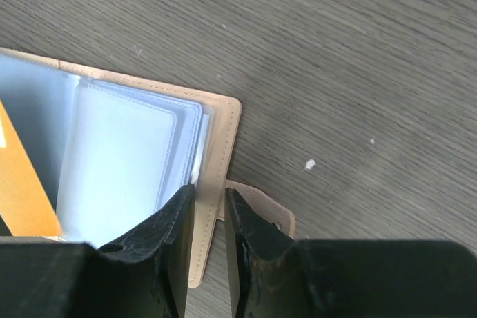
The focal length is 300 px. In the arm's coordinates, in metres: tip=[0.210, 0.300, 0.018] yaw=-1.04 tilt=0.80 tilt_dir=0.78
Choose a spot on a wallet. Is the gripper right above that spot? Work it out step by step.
Wallet: at (104, 84)
Spot straight below the gripper: (208, 193)
Error right in the picture ≈ -0.055 m
Error up in the picture ≈ 0.056 m
Picture right, in the arm's axes = (cos(yaw), sin(yaw)) = (cos(-1.04), sin(-1.04)) = (0.506, -0.862)
Picture up, in the arm's axes = (-sin(yaw), cos(yaw)) = (0.862, 0.506)
Move = error right × picture right + error up × picture up = -0.055 × (0.506, -0.862) + 0.056 × (0.862, 0.506) = (0.020, 0.076) m
Target = tip + move = (0.210, 0.300) + (0.020, 0.076) = (0.230, 0.376) m
Length of the move = √(0.020² + 0.076²) = 0.079 m
Lined up (within 0.02 m)? 0.079 ≥ 0.02, so no
